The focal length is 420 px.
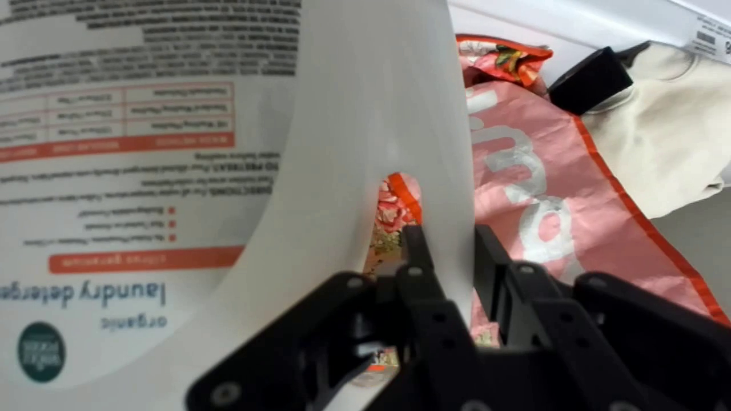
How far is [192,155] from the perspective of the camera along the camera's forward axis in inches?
4.65

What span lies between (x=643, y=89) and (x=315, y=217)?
15.47 inches

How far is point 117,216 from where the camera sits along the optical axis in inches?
4.58

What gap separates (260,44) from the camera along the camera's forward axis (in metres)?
0.12

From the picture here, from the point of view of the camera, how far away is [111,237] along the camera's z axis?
116 millimetres

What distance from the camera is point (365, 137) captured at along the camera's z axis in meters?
0.14

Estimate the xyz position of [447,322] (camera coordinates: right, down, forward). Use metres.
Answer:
(0.018, 0.027, 0.096)

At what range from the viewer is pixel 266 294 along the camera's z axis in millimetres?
123

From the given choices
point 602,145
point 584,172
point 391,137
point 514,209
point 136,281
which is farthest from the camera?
point 602,145

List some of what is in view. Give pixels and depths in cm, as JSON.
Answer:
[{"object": "jug", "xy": [342, 103], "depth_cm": 13.7}]

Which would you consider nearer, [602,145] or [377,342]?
[377,342]

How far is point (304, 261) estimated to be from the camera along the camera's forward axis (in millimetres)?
129

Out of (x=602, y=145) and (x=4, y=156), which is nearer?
(x=4, y=156)

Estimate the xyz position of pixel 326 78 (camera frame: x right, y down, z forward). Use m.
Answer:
(-0.013, -0.041, 0.134)

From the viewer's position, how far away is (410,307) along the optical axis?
0.333 feet

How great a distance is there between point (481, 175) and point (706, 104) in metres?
0.26

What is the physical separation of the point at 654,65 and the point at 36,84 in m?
0.43
